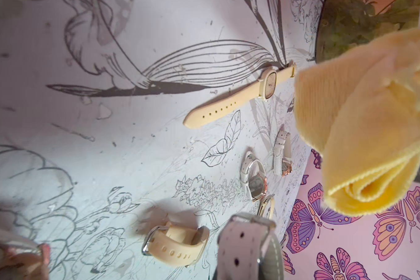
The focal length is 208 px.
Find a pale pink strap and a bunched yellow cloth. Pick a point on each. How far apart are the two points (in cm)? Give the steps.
Pale pink strap: pixel (247, 263), depth ≈ 6.7 cm
Bunched yellow cloth: pixel (371, 124), depth ≈ 11.1 cm
Offset in the image plane ≈ 8.1 cm
Depth offset = 11.1 - 6.7 = 4.4 cm
Total distance = √(offset in the image plane² + depth offset²) = √(8.1² + 4.4²) = 9.2 cm
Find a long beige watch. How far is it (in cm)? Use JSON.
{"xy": [242, 100], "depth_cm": 20.8}
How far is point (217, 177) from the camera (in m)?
0.22
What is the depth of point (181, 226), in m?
0.19
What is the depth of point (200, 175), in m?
0.19
